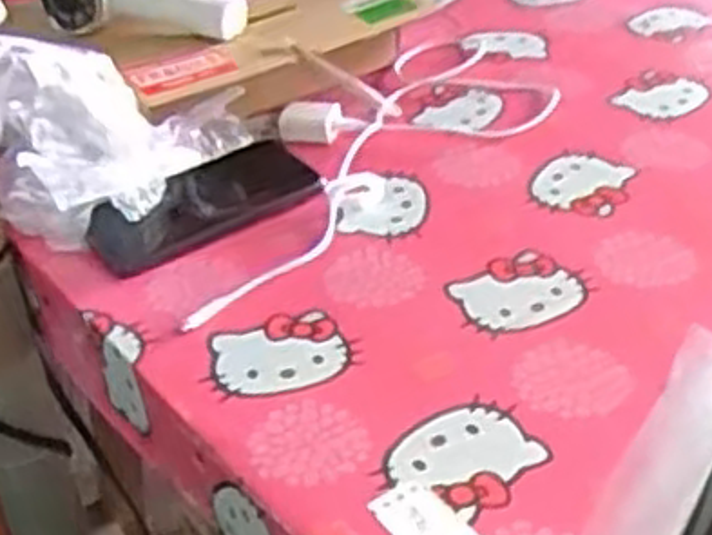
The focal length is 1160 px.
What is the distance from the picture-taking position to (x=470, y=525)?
1.860 ft

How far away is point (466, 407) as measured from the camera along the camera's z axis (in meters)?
0.63

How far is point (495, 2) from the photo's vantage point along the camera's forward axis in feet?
3.69

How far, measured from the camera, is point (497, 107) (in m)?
0.93

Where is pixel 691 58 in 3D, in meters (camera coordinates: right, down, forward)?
(0.291, -0.182, 0.987)

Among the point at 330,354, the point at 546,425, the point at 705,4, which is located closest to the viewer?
the point at 546,425

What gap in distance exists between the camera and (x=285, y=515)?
1.908 ft

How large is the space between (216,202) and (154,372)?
21.7cm

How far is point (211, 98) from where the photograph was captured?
850mm

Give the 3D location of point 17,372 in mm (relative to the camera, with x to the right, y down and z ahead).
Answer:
(-243, 76, 858)

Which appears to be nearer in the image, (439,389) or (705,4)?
(439,389)

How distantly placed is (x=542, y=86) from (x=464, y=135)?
10.3 cm

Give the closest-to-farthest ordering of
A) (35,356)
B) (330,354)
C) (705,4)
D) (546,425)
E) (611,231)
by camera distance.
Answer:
1. (546,425)
2. (330,354)
3. (611,231)
4. (35,356)
5. (705,4)

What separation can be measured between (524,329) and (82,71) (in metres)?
0.34

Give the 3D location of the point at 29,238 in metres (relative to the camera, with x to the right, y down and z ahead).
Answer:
(-0.216, -0.019, 0.792)

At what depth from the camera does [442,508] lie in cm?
57.6

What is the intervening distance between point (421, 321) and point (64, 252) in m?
0.26

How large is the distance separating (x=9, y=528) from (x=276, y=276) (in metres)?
0.33

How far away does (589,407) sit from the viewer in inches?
24.50

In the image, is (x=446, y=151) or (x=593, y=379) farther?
(x=446, y=151)

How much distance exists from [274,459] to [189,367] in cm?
9.9

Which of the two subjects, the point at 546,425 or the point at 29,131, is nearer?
the point at 546,425

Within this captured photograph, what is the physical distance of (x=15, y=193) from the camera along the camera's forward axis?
2.542 ft
